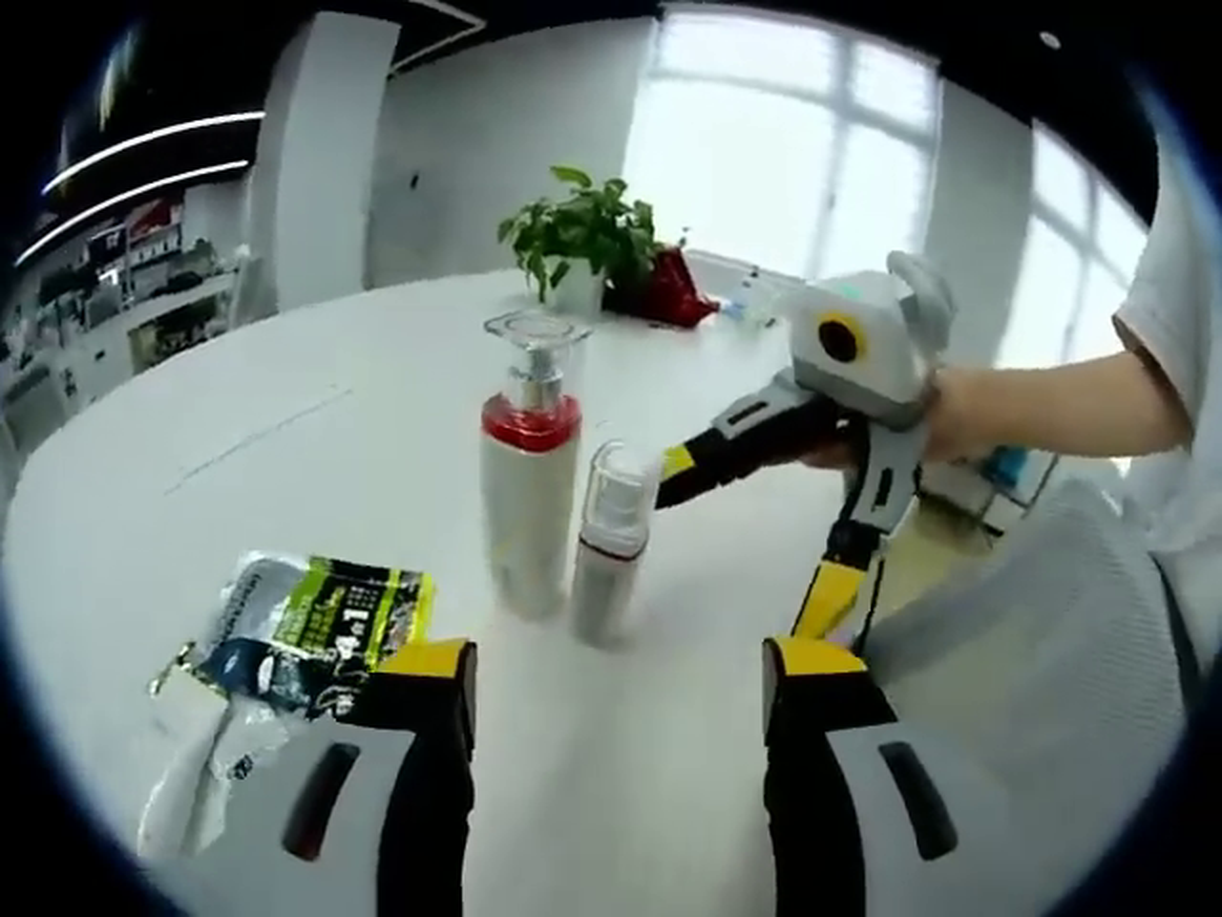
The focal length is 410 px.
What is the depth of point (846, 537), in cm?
15.9
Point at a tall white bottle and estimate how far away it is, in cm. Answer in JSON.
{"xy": [531, 419], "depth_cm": 16.4}
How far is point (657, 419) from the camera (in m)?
0.49
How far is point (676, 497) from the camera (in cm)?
21.7
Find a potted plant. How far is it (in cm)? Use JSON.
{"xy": [575, 243], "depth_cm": 75.6}
